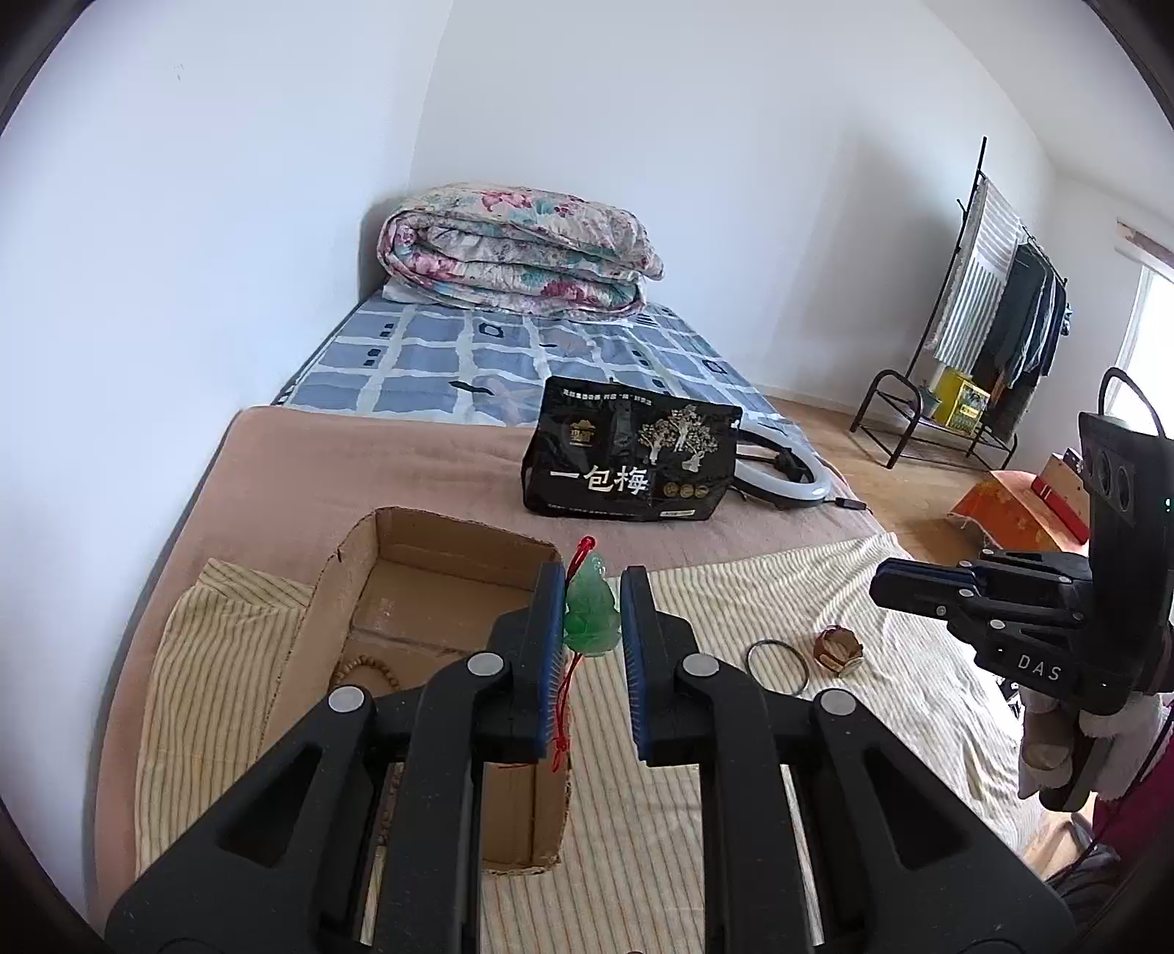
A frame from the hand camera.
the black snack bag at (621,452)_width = 147 mm
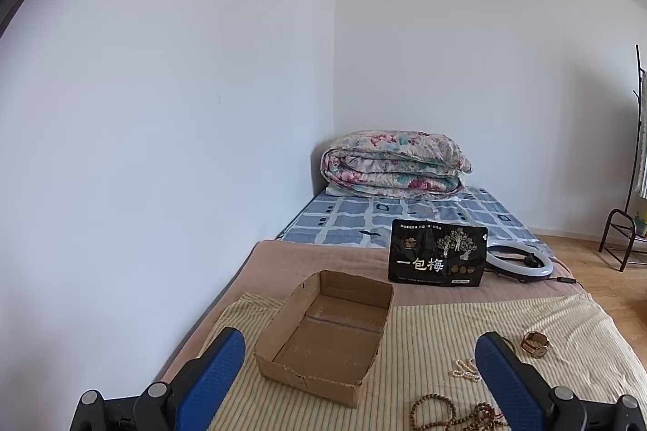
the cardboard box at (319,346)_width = 184 mm
